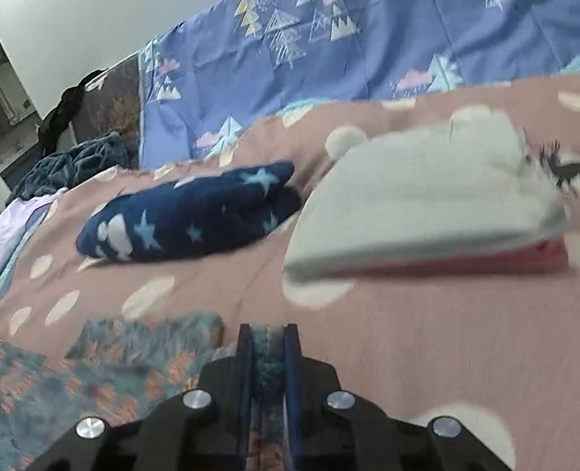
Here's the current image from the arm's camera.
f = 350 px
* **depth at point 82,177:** 39.8 inches
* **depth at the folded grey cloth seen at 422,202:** 10.1 inches
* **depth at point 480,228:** 8.2 inches
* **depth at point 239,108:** 36.8 inches
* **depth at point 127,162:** 42.9 inches
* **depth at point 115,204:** 20.0 inches
